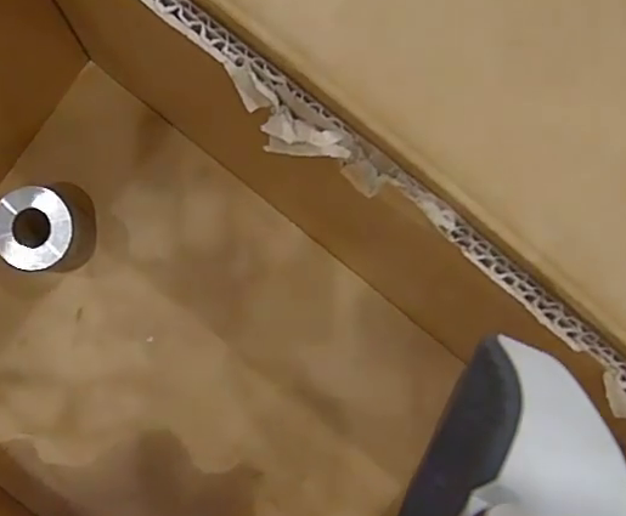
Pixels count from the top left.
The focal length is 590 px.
camera to pixel x=528, y=368 distance pls
Use meters. Return JSON.
=> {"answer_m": 0.103}
I'd like the distance from the camera to pixel x=134, y=89. Use meters. Return JSON.
=> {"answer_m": 0.300}
Pixel x=224, y=435 further away than pixel x=486, y=118? Return JSON.
=> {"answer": true}
Find the distance between pixel x=254, y=288 and the camera. Use meters. Return JSON.
=> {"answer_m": 0.322}
I want to know how far pixel x=45, y=453 is from the camera. Use meters. Return JSON.
=> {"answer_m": 0.302}
please estimate depth for pixel x=167, y=210
Use meters. Return JSON.
=> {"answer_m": 0.316}
I need the actual distance from pixel x=486, y=118 to pixel x=254, y=288, not the on-screen one. Use meters. Return JSON.
=> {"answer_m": 0.183}
